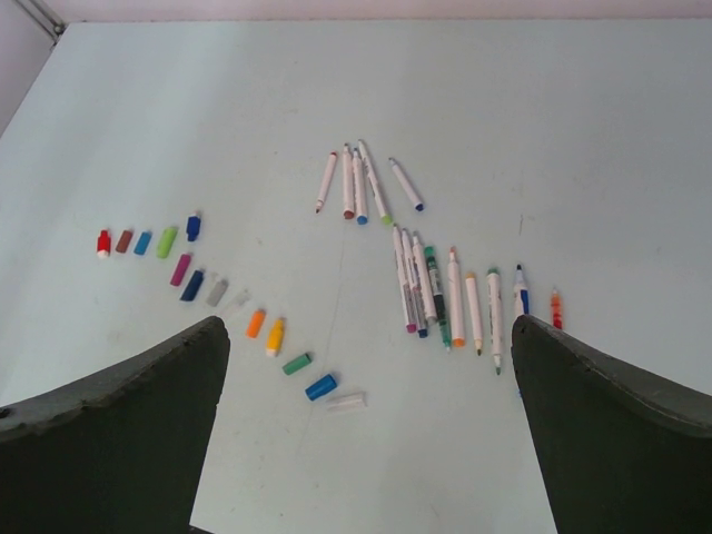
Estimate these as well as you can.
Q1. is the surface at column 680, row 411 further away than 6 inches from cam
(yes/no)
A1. No

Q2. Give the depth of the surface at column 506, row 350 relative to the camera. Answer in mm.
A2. Looks like 479 millimetres.

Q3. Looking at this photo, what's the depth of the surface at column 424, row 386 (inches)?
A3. Maybe 19.3 inches.

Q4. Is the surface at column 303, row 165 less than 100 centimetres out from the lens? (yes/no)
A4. Yes

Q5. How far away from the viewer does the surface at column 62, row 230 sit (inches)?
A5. Around 27.6 inches.

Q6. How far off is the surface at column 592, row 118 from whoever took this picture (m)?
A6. It's roughly 0.555 metres from the lens.

